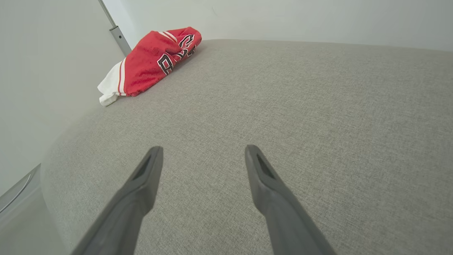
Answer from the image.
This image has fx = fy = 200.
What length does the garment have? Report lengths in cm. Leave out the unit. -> 26
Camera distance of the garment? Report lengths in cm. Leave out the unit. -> 37
